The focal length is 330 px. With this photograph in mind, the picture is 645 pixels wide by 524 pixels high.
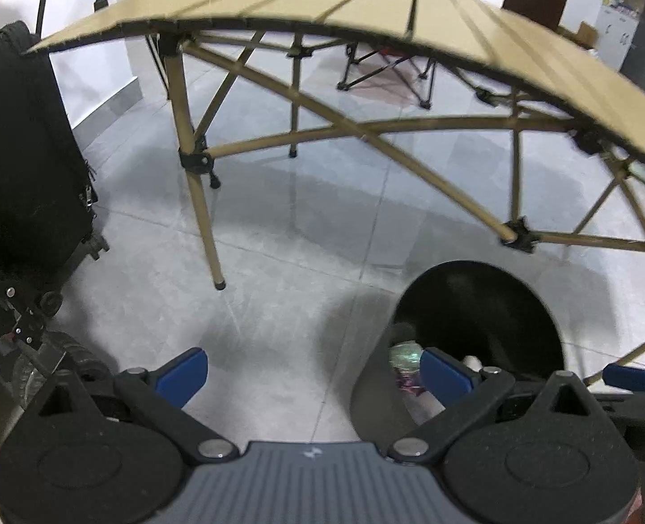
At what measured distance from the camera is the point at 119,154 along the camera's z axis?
2.788ft

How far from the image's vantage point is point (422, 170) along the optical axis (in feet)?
0.987

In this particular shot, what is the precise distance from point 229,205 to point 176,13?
56.6cm

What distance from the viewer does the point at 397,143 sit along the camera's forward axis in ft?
3.085

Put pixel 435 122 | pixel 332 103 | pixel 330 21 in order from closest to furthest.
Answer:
pixel 330 21
pixel 435 122
pixel 332 103

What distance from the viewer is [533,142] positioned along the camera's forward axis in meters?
1.089

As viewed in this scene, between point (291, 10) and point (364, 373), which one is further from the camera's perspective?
point (364, 373)

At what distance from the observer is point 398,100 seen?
43.82 inches

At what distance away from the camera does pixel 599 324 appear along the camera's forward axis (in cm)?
63.6

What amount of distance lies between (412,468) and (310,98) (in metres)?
0.290

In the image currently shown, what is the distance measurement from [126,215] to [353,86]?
91.8 cm

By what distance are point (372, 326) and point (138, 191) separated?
66.6 cm

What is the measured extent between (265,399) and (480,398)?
49.4cm

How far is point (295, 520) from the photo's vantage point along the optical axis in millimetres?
40

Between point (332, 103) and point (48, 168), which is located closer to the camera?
point (48, 168)

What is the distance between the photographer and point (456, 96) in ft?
3.977

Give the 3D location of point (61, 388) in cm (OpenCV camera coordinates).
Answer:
(-7.5, 3.6, 6.8)

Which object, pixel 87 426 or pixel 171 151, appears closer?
pixel 87 426

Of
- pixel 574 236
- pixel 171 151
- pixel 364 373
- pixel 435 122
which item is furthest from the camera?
pixel 171 151

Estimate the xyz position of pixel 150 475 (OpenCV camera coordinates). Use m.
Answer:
(-0.030, 0.038, 0.044)

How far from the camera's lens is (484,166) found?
931 millimetres

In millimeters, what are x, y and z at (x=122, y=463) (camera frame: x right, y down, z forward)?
(-37, 37, 46)

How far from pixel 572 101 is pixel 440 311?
0.328 m
